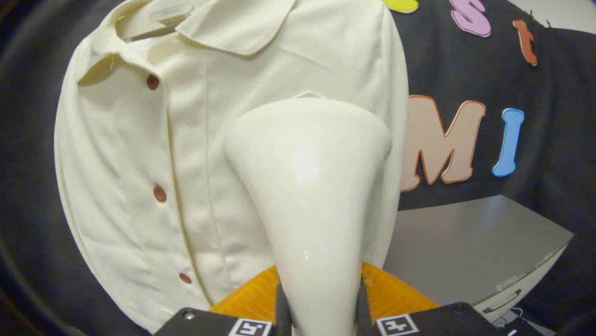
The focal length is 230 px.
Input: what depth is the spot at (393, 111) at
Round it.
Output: 18 centimeters.
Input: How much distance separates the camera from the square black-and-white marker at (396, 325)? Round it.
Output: 6 centimeters.
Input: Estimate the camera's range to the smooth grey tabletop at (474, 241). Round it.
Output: 34 centimeters.
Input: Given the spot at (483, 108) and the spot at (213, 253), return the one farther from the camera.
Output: The spot at (483, 108).
